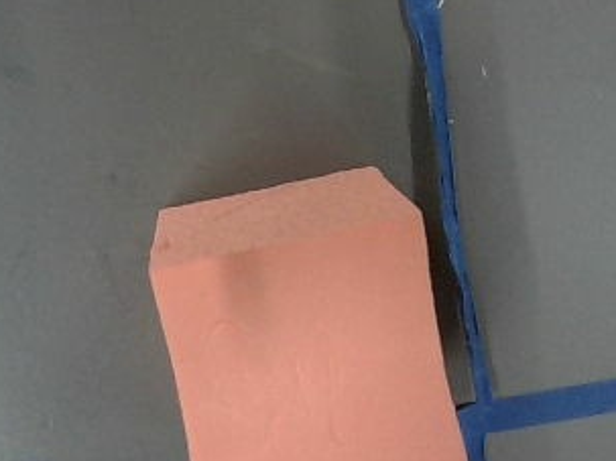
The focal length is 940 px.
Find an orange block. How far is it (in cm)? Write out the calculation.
Pixel: (293, 291)
Edge pixels: (175, 379), (436, 327)
Size in the image = √((436 − 175)² + (379 − 327)²) = 266 px
Real size ≈ 5.5 cm
Distance from the camera = focal length × real size ÷ size in the image = 940 × 5.5 ÷ 266 = 19.4 cm
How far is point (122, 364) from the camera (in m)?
0.255
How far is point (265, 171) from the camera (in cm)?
25.0
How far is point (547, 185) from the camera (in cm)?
25.7
